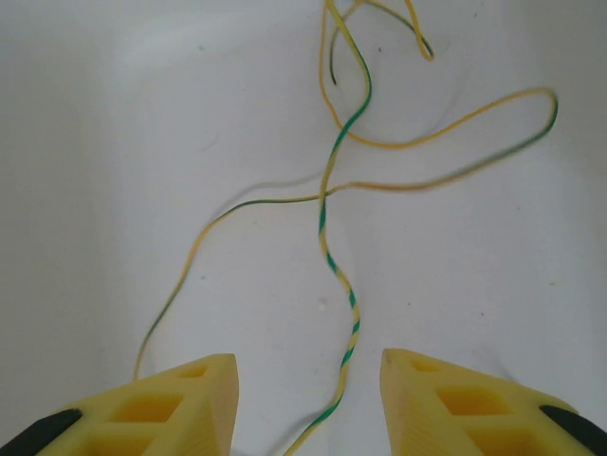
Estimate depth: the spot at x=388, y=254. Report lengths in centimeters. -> Around 18.1cm.
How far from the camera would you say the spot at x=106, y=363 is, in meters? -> 0.193m, roughly.
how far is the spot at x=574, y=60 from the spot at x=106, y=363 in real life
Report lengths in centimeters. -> Approximately 27.7cm.
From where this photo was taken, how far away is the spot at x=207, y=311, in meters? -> Close to 0.196m.
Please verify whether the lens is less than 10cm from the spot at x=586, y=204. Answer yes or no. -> No.
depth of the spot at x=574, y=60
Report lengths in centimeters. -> Roughly 17.4cm.
